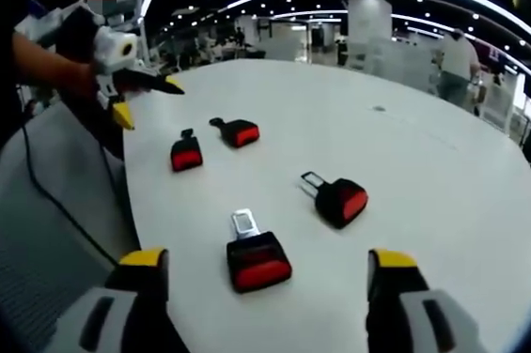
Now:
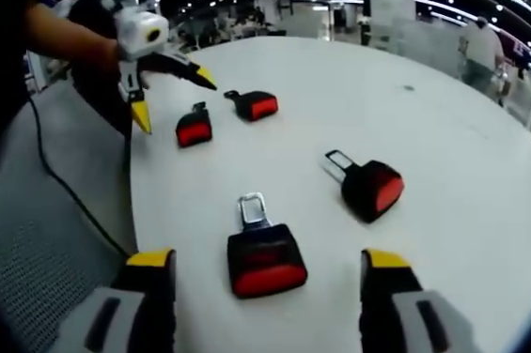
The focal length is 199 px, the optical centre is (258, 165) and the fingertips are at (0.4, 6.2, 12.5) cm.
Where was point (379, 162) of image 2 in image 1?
[346, 180]
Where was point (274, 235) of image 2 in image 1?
[263, 240]
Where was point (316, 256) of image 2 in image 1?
[297, 257]
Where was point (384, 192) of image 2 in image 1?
[351, 204]
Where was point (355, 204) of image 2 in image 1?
[327, 214]
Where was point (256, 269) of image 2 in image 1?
[251, 266]
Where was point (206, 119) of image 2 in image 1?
[196, 146]
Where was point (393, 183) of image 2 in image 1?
[358, 196]
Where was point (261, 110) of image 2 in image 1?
[245, 138]
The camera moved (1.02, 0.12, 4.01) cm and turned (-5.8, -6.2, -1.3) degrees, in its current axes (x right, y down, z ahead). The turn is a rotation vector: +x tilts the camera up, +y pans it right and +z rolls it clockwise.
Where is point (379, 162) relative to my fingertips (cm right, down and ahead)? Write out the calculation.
In image 1: (346, 180)
Lens distortion: too large to triangulate
Depth by eye ≈ 16.4 cm
Right of the camera ≈ 11.5 cm
Down from the camera ≈ -0.2 cm
Offset = (right, down, depth) − fingertips = (11.5, -0.2, 16.4) − (0.4, 6.2, 12.5) = (11.1, -6.4, 3.9) cm
Is that point where the fingertips would close? no
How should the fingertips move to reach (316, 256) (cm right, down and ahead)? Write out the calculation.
In image 1: (297, 257)
Lens distortion: noticeable, but triangulation still works here
Without the rotation = (297, 257) rotated by (5.8, 6.2, 1.3) degrees = (316, 237)
Shift in y = 237 − 256 = -19 px
Pixels from centre = 237 − 165 = 72 px
Depth = (focal length × move down − pixels from centre × move ahead) / shift = (199 × 0.12 − 72 × 4.01) / (-19) = (23.88 − 288.72) / (-19) = -264.84 / (-19) = 13.9 cm
Right of the camera ≈ 4.5 cm
Down from the camera ≈ 7.2 cm
Offset = (right, down, depth) − fingertips = (4.5, 7.2, 13.9) − (0.4, 6.2, 12.5) = (4.1, 1.0, 1.4) cm
Is that point where the fingertips would close? maybe
